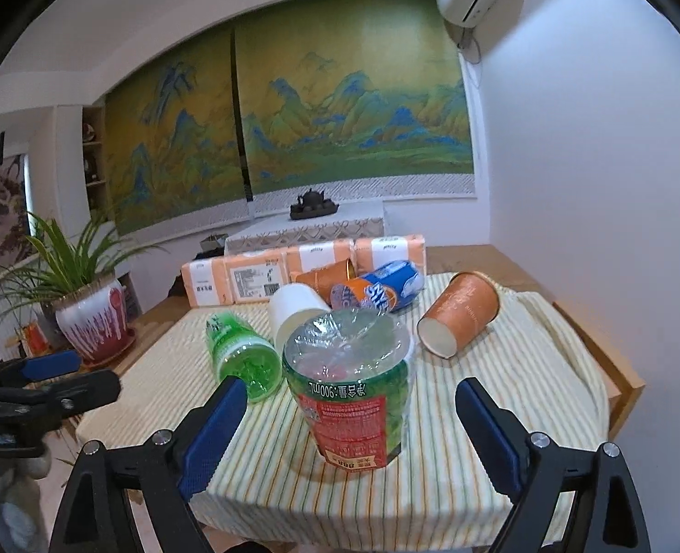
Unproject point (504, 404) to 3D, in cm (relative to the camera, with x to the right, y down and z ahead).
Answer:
(14.7, 11.2, 20.4)

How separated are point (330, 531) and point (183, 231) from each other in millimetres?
2261

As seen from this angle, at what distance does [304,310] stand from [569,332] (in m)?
0.342

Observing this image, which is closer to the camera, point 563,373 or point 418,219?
point 563,373

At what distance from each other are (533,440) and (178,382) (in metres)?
0.361

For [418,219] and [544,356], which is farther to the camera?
[418,219]

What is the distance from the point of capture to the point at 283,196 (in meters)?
1.822

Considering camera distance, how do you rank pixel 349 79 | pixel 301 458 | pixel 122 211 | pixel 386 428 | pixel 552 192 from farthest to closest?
1. pixel 122 211
2. pixel 349 79
3. pixel 552 192
4. pixel 301 458
5. pixel 386 428

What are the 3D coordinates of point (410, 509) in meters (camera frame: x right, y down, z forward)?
(0.045, 0.152, 0.135)

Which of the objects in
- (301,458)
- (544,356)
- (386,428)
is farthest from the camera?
(544,356)

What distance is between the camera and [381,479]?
163 mm

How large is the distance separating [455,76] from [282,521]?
2.078 metres

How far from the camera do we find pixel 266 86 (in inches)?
60.92

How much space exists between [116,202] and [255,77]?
5.474 feet

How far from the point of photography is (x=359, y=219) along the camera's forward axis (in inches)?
44.19

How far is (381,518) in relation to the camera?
134 mm

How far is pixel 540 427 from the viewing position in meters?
0.167

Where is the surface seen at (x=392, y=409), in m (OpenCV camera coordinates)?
(0.031, 0.079, 0.153)

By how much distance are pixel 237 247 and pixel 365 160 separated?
976mm

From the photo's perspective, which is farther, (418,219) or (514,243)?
(418,219)

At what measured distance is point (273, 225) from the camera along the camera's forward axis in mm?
1337

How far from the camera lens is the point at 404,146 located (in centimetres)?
161.5

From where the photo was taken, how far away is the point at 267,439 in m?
0.211
